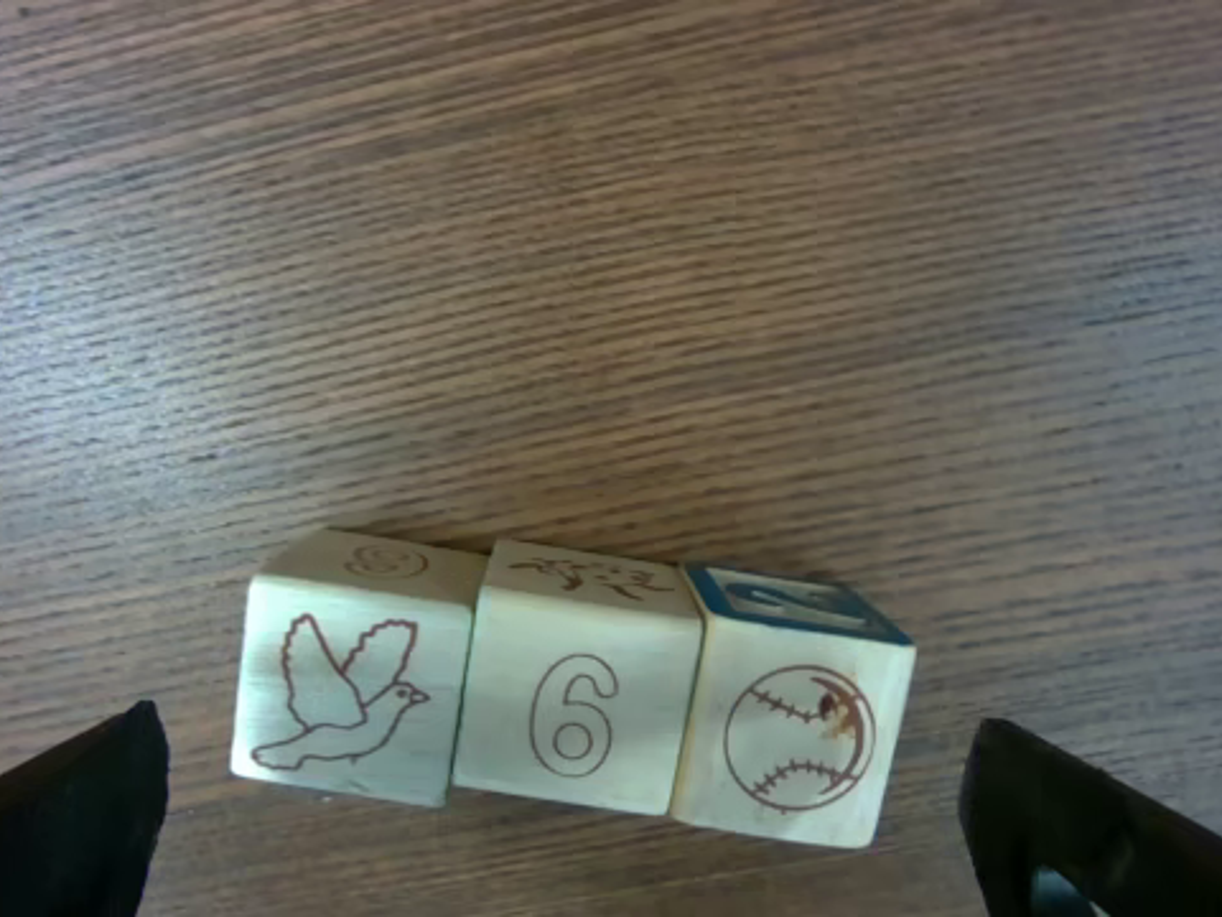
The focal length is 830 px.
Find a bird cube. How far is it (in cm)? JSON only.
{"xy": [360, 607], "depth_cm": 11.1}
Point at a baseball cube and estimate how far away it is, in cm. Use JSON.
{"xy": [808, 658], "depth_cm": 11.0}
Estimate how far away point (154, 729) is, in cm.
9.4
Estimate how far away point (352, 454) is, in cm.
13.9
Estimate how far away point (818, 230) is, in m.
0.134
